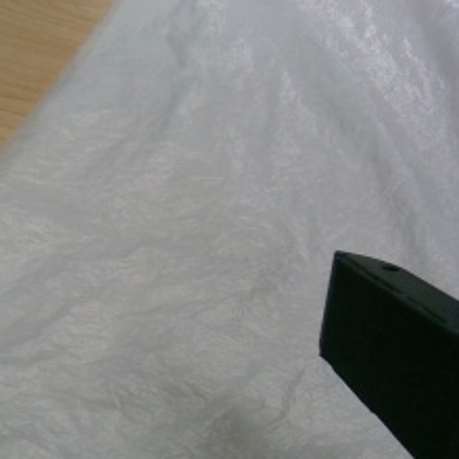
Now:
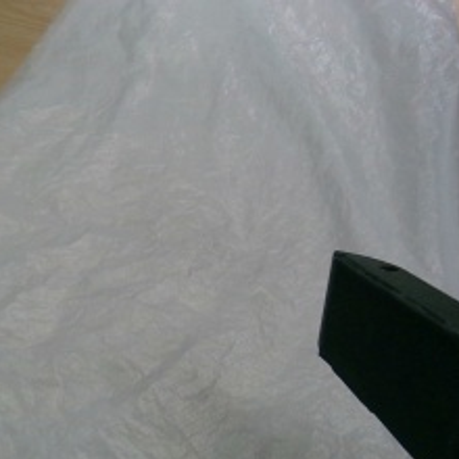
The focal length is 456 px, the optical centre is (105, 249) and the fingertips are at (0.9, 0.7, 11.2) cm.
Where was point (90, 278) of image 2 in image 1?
[147, 293]
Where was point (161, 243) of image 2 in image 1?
[221, 260]
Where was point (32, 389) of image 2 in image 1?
[86, 409]
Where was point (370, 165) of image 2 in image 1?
[444, 189]
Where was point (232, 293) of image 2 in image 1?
[298, 317]
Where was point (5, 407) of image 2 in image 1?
[57, 427]
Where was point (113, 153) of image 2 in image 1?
[168, 162]
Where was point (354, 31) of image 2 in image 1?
[418, 45]
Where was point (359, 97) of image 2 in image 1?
[428, 115]
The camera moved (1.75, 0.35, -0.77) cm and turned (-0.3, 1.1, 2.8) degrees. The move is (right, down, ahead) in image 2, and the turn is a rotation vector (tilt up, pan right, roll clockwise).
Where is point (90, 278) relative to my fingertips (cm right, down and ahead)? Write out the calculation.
Match in image 1: (147, 293)
Lens distortion: small
Corrected for the turn = (147, 293) rotated by (0.3, -1.1, -2.8) degrees = (140, 289)
Parallax in x = 140 - 90 = 50 px
Pixels from centre = 140 - 105 = 35 px
Depth = (focal length × move right - pixels from centre × move ahead) / parallax = (456 × 1.75 - 35 × (-0.77)) / 50 = (798 - (-26.95)) / 50 = 824.95 / 50 = 16.5 cm
Right of the camera = (x - centre x) × depth / focal length = (90 - 105) × 16.5 / 456 = -0.5 cm
Down from the camera = (y - centre y) × depth / focal length = (278 - 249) × 16.5 / 456 = 1.0 cm
From the fingertips = (right, down, depth) - fingertips = (-0.5, 1.0, 16.5) - (0.9, 0.7, 11.2) = (-1.4, 0.3, 5.3) cm
Would the fingertips close on that exact spot? no
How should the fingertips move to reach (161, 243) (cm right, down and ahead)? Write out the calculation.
Match in image 1: (221, 260)
Lens distortion: small
Corrected for the turn = (221, 260) rotated by (0.3, -1.1, -2.8) degrees = (212, 252)
Parallax in x = 212 - 161 = 51 px
Pixels from centre = 212 - 105 = 107 px
Depth = (focal length × move right - pixels from centre × move ahead) / parallax = (456 × 1.75 - 107 × (-0.77)) / 51 = (798 - (-82.39)) / 51 = 880.39 / 51 = 17.3 cm
Right of the camera = (x - centre x) × depth / focal length = (161 - 105) × 17.3 / 456 = 2.1 cm
Down from the camera = (y - centre y) × depth / focal length = (243 - 249) × 17.3 / 456 = -0.2 cm
From the fingertips = (right, down, depth) - fingertips = (2.1, -0.2, 17.3) - (0.9, 0.7, 11.2) = (1.2, -0.9, 6.1) cm
Would the fingertips close on that exact spot? no
